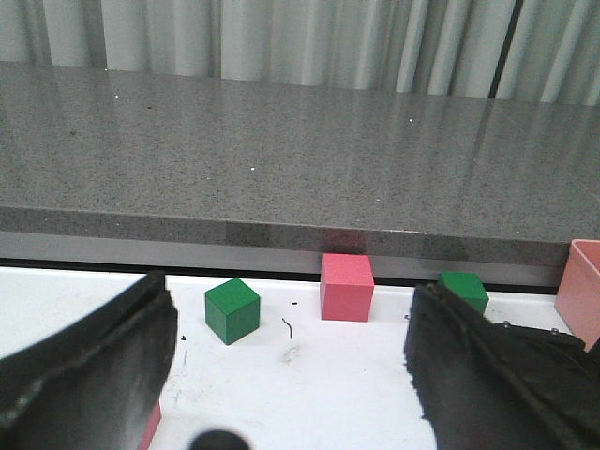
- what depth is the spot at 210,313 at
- 54 cm
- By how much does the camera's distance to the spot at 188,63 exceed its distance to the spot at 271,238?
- 52 cm
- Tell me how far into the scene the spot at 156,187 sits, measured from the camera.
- 65 cm
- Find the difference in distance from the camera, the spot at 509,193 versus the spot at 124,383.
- 62 cm
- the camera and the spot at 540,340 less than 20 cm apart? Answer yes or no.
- no
